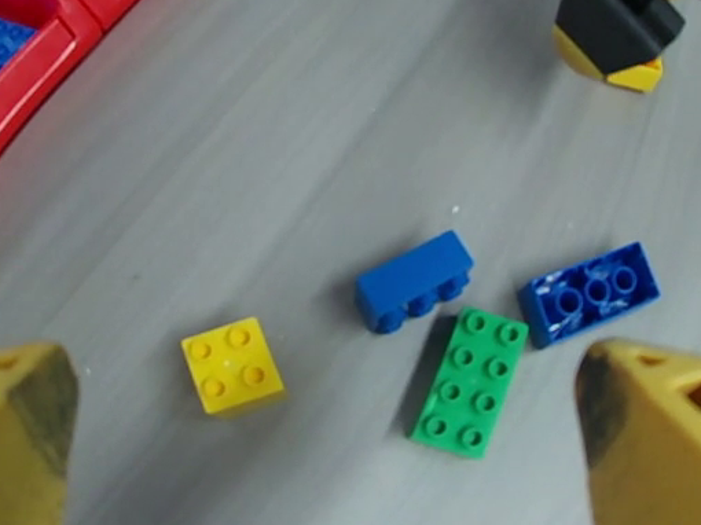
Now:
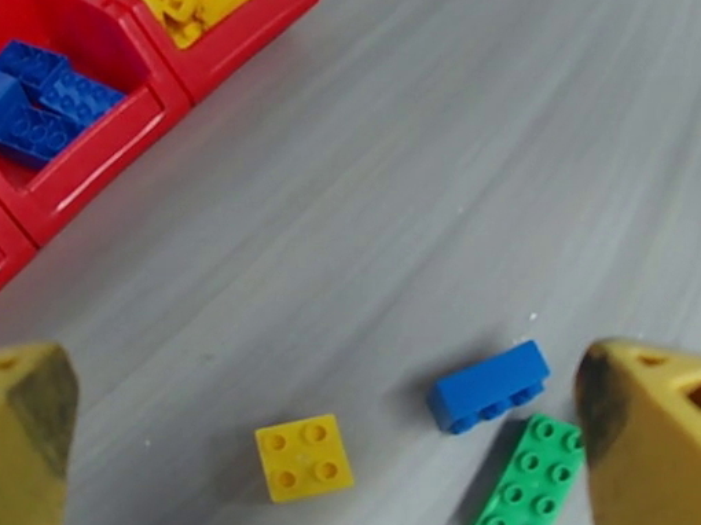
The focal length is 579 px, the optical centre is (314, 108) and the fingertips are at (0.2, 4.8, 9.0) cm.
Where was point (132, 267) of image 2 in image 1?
[58, 196]
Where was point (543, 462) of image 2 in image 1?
[478, 356]
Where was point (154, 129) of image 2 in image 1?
[68, 59]
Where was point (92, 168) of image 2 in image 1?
[12, 104]
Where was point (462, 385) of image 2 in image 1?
[384, 280]
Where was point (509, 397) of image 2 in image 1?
[434, 290]
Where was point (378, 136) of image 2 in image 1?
[287, 44]
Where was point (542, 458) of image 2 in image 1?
[476, 352]
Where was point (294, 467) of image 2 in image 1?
[222, 374]
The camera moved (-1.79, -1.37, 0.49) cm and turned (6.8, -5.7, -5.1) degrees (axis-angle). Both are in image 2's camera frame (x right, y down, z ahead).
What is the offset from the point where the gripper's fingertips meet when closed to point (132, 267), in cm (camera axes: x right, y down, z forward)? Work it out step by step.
Same point in image 1: (58, 196)
Lens distortion: too large to triangulate
Depth ≈ 28.8 cm
Right of the camera ≈ -9.7 cm
Down from the camera ≈ 8.5 cm
From the fingertips = (right, down, depth) - fingertips = (-9.7, 8.5, 28.8) - (0.2, 4.8, 9.0) = (-9.9, 3.7, 19.8) cm
Would the fingertips close on that exact spot? no
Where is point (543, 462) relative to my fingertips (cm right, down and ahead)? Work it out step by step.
Same point in image 1: (478, 356)
Lens distortion: too large to triangulate
Depth ≈ 19.0 cm
Right of the camera ≈ 9.6 cm
Down from the camera ≈ 14.8 cm
From the fingertips = (right, down, depth) - fingertips = (9.6, 14.8, 19.0) - (0.2, 4.8, 9.0) = (9.4, 10.0, 10.0) cm
Would the fingertips close on that exact spot? no
